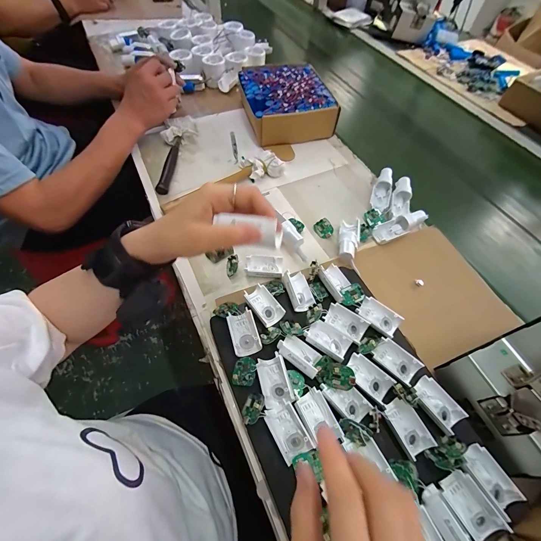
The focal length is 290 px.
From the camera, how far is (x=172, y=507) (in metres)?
0.281

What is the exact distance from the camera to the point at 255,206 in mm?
258

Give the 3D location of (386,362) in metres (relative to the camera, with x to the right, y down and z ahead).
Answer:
(0.152, 0.120, 0.373)

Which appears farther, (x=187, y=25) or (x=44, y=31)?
(x=44, y=31)

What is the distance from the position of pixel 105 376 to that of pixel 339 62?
1478 millimetres

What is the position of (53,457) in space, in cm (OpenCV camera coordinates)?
(-15.3, 13.2, 20.2)

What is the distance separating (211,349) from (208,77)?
69.1 cm

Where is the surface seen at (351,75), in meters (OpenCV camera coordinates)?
(0.327, -0.787, 1.151)

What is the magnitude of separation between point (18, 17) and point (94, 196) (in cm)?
88.6

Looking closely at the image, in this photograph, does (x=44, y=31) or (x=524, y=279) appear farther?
(x=44, y=31)

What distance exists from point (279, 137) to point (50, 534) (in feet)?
2.143

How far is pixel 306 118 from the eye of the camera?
1.978 feet

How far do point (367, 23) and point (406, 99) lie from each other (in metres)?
0.302

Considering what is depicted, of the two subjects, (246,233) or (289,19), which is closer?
(246,233)

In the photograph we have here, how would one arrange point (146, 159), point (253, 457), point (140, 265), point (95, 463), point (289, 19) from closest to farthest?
point (95, 463) < point (140, 265) < point (253, 457) < point (146, 159) < point (289, 19)

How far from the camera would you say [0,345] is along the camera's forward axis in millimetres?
249

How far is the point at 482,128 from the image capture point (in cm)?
81.0

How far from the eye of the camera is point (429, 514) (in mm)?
276

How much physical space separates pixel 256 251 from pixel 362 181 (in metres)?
0.286

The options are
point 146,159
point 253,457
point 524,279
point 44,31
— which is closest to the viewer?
point 253,457

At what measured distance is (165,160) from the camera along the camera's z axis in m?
0.600

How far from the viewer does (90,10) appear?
0.970 metres

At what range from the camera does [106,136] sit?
53.4 centimetres
